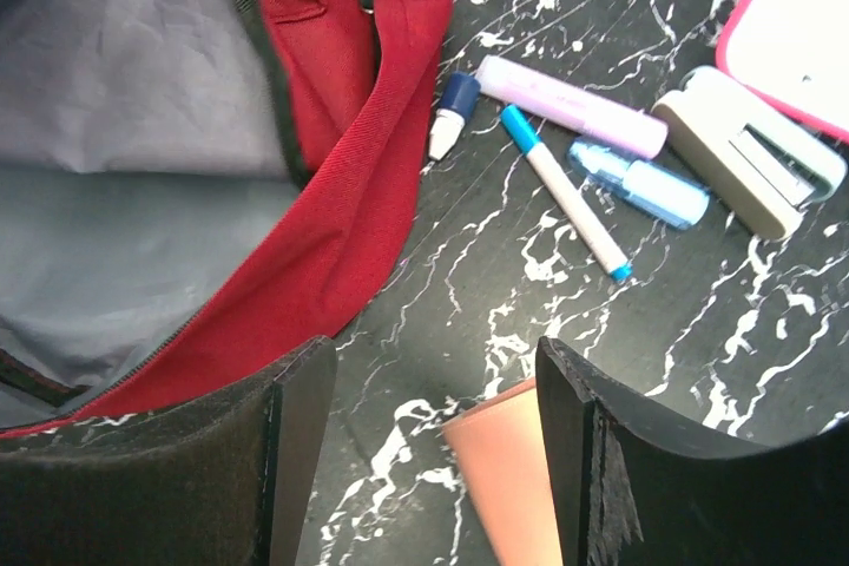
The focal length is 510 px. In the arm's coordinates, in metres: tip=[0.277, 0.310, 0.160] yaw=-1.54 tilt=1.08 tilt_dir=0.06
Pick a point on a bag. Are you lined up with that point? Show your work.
Bag: pixel (155, 268)
Going straight down, the gripper lands at: (455, 372)
Offset right in the picture ≈ -0.163 m
Offset up in the picture ≈ 0.056 m
Picture right, in the arm's axes = (cos(yaw), sin(yaw)) = (cos(-1.54), sin(-1.54)) = (0.031, -1.000)
Picture up, in the arm's axes = (-sin(yaw), cos(yaw)) = (1.000, 0.031)
Move = offset right * picture right + offset up * picture up = -0.163 * (0.031, -1.000) + 0.056 * (1.000, 0.031) = (0.051, 0.165) m
Goal = tip + move = (0.277, 0.310) + (0.051, 0.165) = (0.328, 0.475) m
Distance to move = sqrt(0.051^2 + 0.165^2) = 0.173 m
Lined up (within 0.02 m)? 0.173 >= 0.02, so no
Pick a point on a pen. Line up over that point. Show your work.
Pen: pixel (606, 250)
Going straight down, the gripper lands at: (455, 372)
Offset right in the picture ≈ 0.087 m
Offset up in the picture ≈ 0.067 m
Picture right, in the arm's axes = (cos(yaw), sin(yaw)) = (cos(-1.54), sin(-1.54)) = (0.031, -1.000)
Picture up, in the arm's axes = (-sin(yaw), cos(yaw)) = (1.000, 0.031)
Move = offset right * picture right + offset up * picture up = 0.087 * (0.031, -1.000) + 0.067 * (1.000, 0.031) = (0.070, -0.085) m
Goal = tip + move = (0.277, 0.310) + (0.070, -0.085) = (0.347, 0.225) m
Distance to move = sqrt(0.070^2 + (-0.085)^2) = 0.110 m
Lined up to begin with (within 0.02 m)? 0.110 >= 0.02, so no
